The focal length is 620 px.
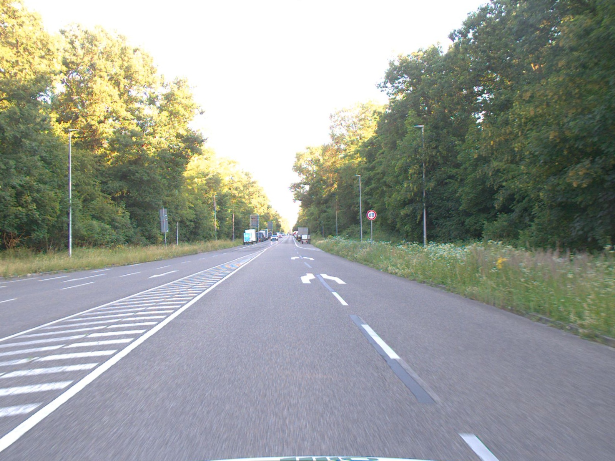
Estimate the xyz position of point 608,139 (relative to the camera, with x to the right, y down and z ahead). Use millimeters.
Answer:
(9585, -2765, 19917)

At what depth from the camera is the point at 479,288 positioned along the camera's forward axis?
15.7m

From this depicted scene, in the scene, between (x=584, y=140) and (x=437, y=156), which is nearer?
(x=584, y=140)

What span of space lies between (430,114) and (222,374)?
4694 centimetres

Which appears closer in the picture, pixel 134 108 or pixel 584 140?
pixel 584 140

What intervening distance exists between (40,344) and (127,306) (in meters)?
5.10

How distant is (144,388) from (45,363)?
1.93 metres

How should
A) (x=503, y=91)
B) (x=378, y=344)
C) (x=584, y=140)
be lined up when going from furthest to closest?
(x=503, y=91) → (x=584, y=140) → (x=378, y=344)

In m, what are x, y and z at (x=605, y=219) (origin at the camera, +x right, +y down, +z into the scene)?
(10.16, -0.36, 21.34)

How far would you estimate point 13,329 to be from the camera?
1111 cm

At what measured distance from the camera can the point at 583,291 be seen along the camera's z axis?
10.2 metres

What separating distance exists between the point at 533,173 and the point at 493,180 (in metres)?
9.11

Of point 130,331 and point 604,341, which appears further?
point 130,331

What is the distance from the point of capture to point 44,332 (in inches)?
409

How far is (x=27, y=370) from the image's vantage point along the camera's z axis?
7.21m

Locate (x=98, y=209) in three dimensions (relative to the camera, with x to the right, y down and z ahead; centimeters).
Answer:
(-1862, -180, 5502)

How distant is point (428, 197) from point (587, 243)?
15.7 meters

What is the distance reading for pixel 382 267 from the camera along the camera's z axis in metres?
27.6

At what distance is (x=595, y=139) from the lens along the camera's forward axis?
18984 millimetres

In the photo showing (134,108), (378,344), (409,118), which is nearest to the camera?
(378,344)

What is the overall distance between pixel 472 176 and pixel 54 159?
27571 mm

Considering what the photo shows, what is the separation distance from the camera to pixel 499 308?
13606 millimetres

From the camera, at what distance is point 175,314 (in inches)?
487
